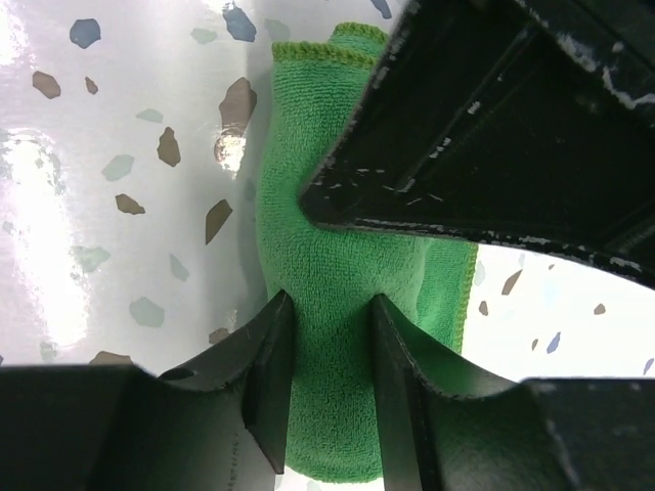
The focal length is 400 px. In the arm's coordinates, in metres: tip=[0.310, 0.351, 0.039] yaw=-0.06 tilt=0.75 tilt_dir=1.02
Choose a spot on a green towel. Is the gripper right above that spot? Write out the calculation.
Green towel: pixel (331, 270)
Where the gripper would land: (331, 300)
Error right in the image ~ -0.007 m
Error up in the image ~ 0.018 m
Image right, in the arm's axes = (cos(yaw), sin(yaw)) = (cos(-0.06), sin(-0.06)) = (0.998, -0.060)
Image up, in the arm's axes = (-sin(yaw), cos(yaw)) = (0.060, 0.998)
Move = error right * image right + error up * image up = -0.007 * (0.998, -0.060) + 0.018 * (0.060, 0.998) = (-0.006, 0.018) m
New position = tip + move = (0.310, 0.351) + (-0.006, 0.018) = (0.304, 0.369) m
Length of the move = sqrt((-0.006)**2 + 0.018**2) = 0.019 m
Lined up (within 0.02 m)? 0.019 < 0.02, so yes
